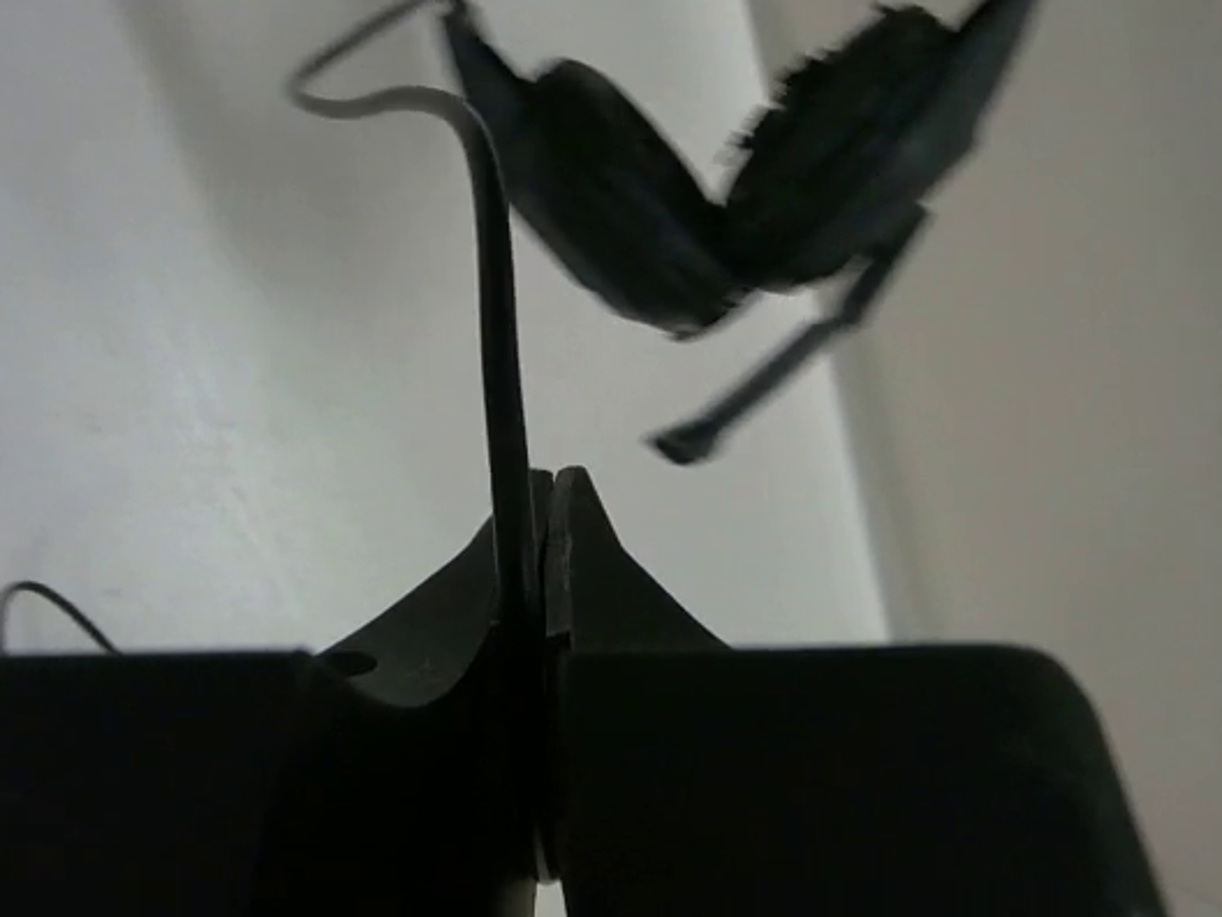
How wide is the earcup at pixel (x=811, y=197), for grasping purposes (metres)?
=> 0.041 metres
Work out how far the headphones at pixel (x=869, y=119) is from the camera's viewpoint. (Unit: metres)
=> 0.239 metres
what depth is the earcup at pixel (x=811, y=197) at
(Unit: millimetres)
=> 251 millimetres
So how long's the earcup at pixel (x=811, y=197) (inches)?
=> 2.7 inches
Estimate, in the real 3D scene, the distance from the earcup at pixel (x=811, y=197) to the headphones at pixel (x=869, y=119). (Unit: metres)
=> 0.025 metres
